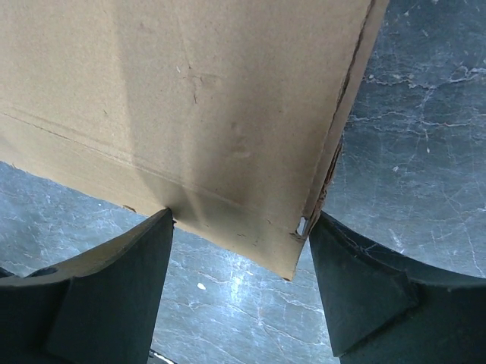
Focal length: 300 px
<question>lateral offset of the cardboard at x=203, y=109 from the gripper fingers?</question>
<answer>Close to 1.3 cm to the left.</answer>
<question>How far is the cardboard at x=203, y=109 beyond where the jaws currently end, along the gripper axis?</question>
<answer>Around 0.8 cm forward.</answer>
